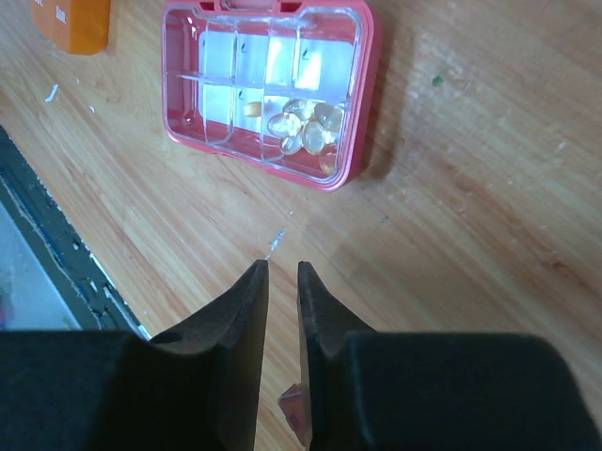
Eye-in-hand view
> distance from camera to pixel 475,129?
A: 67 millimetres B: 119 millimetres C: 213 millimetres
B
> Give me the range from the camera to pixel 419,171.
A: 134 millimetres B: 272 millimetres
A
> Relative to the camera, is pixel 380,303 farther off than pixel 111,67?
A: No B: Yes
A
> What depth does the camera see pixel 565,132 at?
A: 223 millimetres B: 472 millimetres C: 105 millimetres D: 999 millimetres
C
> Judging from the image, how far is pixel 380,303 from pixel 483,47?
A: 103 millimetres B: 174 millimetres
A
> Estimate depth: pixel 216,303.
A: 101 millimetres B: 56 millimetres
A
